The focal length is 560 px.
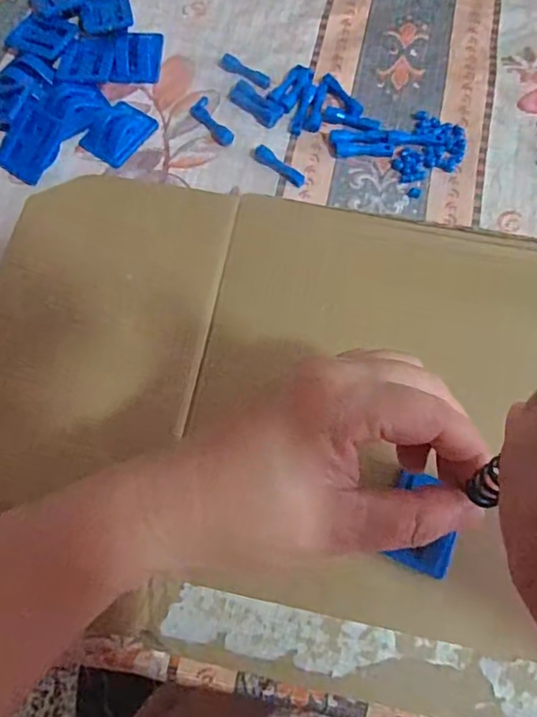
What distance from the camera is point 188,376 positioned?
0.311 meters

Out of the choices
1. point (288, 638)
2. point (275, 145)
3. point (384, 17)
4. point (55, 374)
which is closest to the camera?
point (288, 638)

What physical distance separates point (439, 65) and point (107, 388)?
1.026ft

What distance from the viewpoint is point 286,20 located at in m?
0.398

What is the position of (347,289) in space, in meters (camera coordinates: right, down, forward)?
(0.046, -0.041, 0.327)

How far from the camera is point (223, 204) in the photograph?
343 mm

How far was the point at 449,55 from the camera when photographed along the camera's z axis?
1.257ft

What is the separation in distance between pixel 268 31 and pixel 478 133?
6.68 inches

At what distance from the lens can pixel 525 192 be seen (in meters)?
0.348

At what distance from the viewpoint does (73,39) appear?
38.0 centimetres

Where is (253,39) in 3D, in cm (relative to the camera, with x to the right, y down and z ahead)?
(-1.1, -23.3, 39.3)

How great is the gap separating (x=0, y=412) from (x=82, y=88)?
222 mm

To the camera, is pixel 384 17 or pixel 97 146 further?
pixel 384 17

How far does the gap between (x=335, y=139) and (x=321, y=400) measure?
9.18 inches

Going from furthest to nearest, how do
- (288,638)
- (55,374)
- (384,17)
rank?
1. (384,17)
2. (55,374)
3. (288,638)

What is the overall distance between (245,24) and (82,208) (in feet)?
0.626

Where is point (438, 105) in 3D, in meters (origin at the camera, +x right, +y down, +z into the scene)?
(0.116, -0.172, 0.369)

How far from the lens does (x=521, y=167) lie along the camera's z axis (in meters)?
0.353

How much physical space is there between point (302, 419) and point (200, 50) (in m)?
0.320

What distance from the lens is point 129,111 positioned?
37.1 cm

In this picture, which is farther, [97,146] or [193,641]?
[97,146]

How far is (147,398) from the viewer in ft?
1.004

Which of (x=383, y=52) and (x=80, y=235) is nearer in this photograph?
(x=80, y=235)
